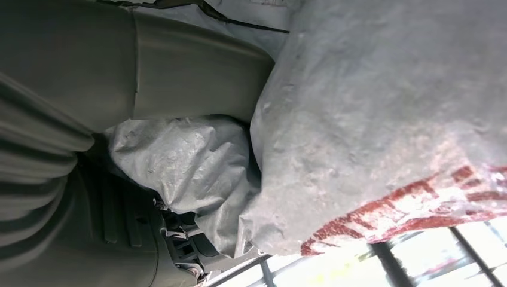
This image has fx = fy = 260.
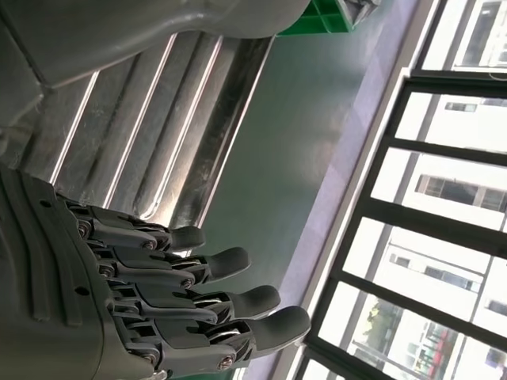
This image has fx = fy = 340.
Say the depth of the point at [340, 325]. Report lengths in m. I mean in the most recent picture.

around 2.73 metres

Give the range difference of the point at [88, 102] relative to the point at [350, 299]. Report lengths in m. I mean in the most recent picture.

around -2.54 metres

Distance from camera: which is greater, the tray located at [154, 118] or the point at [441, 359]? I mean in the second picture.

the point at [441, 359]

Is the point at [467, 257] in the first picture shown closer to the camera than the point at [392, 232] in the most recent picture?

yes

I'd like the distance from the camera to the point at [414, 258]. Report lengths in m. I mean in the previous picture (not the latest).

around 2.28 metres

